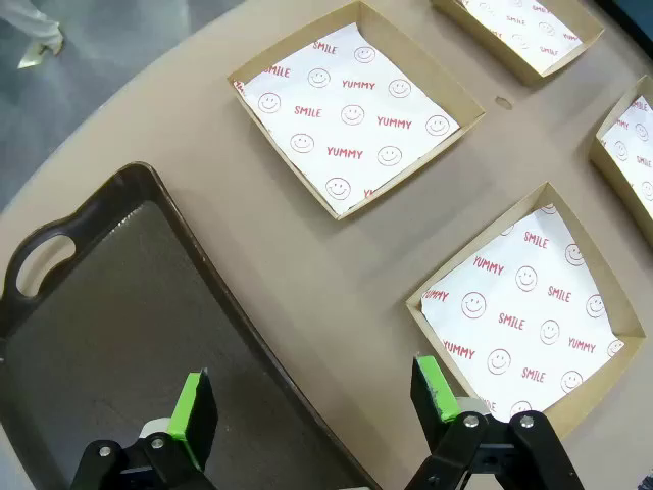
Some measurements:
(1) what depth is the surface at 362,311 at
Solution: Somewhere near 24.7 cm.
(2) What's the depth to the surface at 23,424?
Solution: Its depth is about 24.9 cm.
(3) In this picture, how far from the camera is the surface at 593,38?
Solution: 25.0 cm from the camera.
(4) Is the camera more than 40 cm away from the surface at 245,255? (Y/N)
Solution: N
